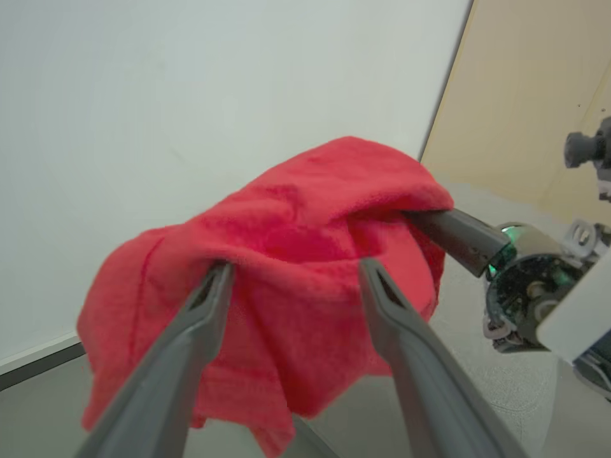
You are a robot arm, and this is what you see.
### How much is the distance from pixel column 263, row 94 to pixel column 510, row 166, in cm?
118.8cm

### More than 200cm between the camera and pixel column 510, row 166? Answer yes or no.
no

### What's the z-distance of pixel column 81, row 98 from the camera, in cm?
48.7cm

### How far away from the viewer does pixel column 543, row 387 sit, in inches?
15.9in

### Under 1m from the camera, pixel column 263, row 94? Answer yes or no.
yes

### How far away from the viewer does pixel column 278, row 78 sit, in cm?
79.1cm

